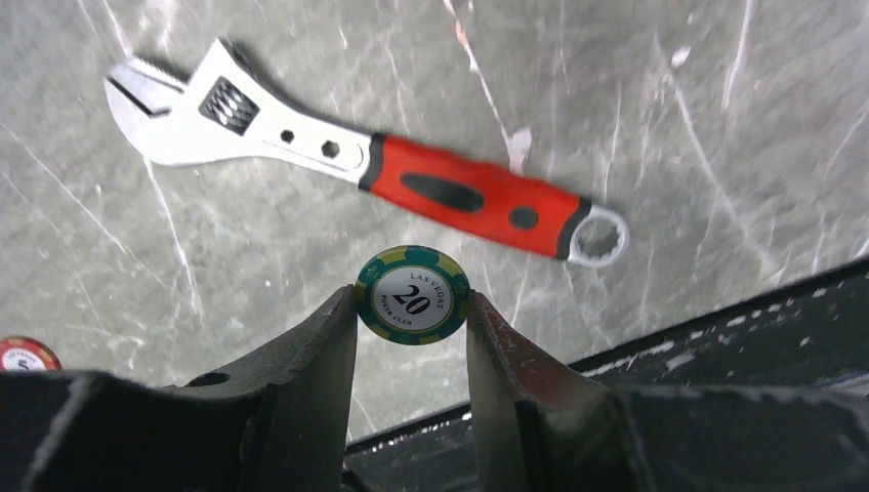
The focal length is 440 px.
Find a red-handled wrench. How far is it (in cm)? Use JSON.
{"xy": [206, 120], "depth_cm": 20.1}
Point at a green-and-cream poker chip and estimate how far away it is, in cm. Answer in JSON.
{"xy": [411, 282], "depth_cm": 14.6}
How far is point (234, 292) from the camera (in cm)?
24.9
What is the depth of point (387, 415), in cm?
27.6
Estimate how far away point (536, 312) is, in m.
0.245
